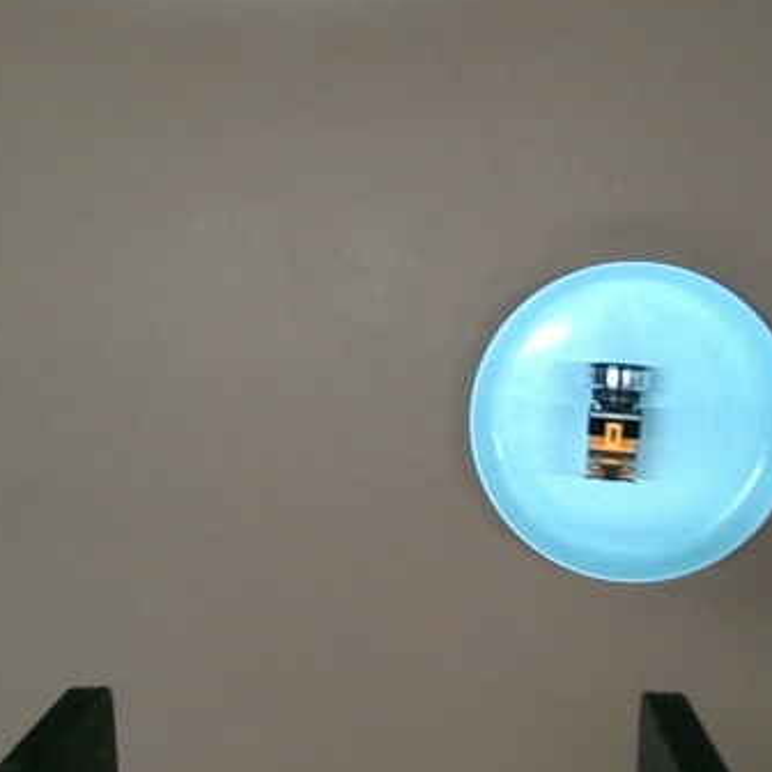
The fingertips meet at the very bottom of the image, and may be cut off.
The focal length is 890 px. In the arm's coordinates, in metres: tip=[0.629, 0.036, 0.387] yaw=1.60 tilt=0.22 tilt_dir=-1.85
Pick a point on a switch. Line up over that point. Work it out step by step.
Switch: pixel (621, 421)
Going straight down, the gripper lands at: (549, 493)
Gap right in the image: about 0.043 m
Gap up in the image: about 0.044 m
Image right, in the arm's axes = (cos(yaw), sin(yaw)) = (cos(1.60), sin(1.60)) = (-0.029, 1.000)
Image up, in the arm's axes = (-sin(yaw), cos(yaw)) = (-1.000, -0.029)
Move = gap right * image right + gap up * image up = 0.043 * (-0.029, 1.000) + 0.044 * (-1.000, -0.029) = (-0.045, 0.042) m
New position = tip + move = (0.629, 0.036) + (-0.045, 0.042) = (0.584, 0.078) m
Distance to move = sqrt((-0.045)^2 + 0.042^2) = 0.062 m
Lined up before the move (within 0.02 m)? 0.062 >= 0.02, so no
